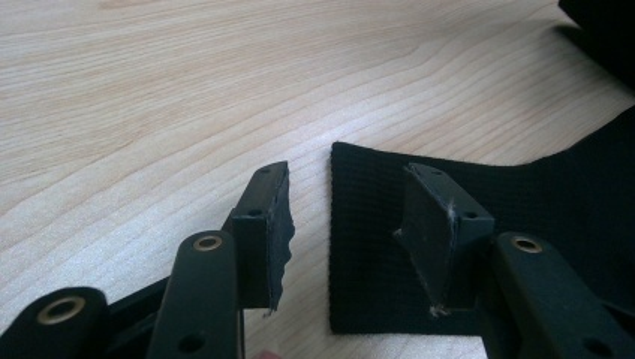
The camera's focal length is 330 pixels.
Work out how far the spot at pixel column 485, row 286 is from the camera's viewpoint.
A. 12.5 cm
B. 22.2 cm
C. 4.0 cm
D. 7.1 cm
D.
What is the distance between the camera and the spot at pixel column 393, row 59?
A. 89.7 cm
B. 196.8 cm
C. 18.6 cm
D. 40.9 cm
C.
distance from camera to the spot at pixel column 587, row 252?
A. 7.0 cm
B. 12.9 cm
B.
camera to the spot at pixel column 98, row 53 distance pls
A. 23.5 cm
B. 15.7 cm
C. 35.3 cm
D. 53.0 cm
B.
